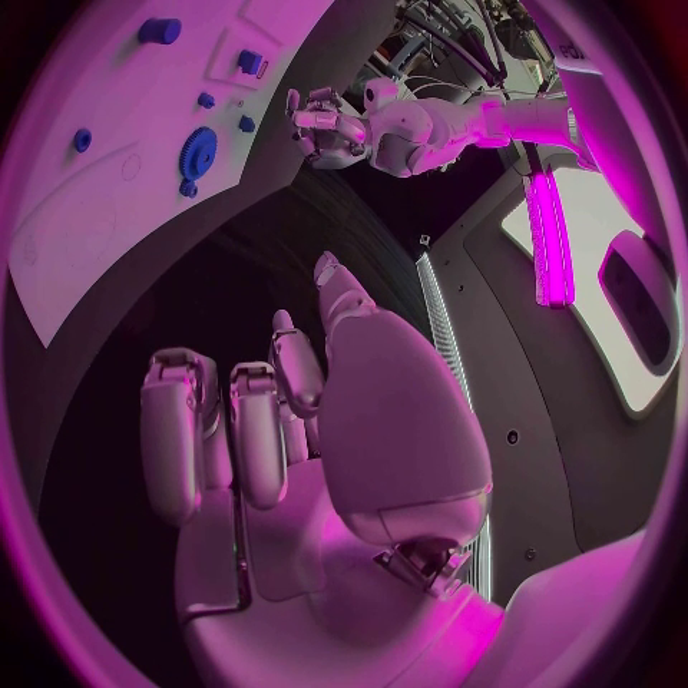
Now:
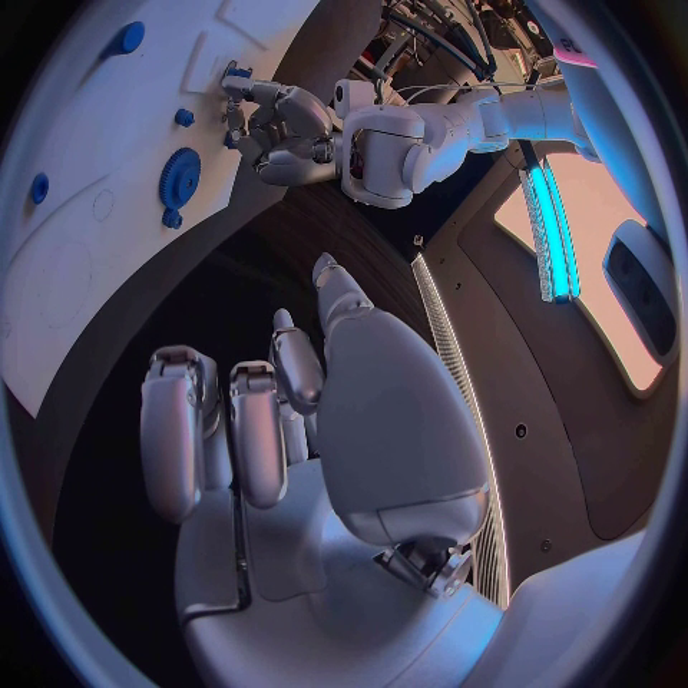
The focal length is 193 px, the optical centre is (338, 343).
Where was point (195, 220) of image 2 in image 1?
[209, 192]
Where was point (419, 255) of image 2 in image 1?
[424, 255]
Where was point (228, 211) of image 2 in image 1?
[238, 189]
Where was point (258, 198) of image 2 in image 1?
[268, 181]
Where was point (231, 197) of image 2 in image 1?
[242, 176]
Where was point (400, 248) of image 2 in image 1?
[406, 245]
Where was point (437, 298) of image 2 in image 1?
[440, 300]
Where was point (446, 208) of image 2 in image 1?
[454, 211]
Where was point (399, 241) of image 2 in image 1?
[405, 238]
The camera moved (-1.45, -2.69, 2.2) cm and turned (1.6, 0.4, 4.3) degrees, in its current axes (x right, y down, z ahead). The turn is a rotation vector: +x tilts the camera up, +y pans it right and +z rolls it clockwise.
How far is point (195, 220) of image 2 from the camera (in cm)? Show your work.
Same point in image 1: (209, 192)
Lens distortion: too large to triangulate
Depth by eye ≈ 23.0 cm
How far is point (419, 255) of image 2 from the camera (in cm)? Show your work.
Same point in image 1: (424, 255)
Lens distortion: too large to triangulate
Depth by eye ≈ 267.4 cm
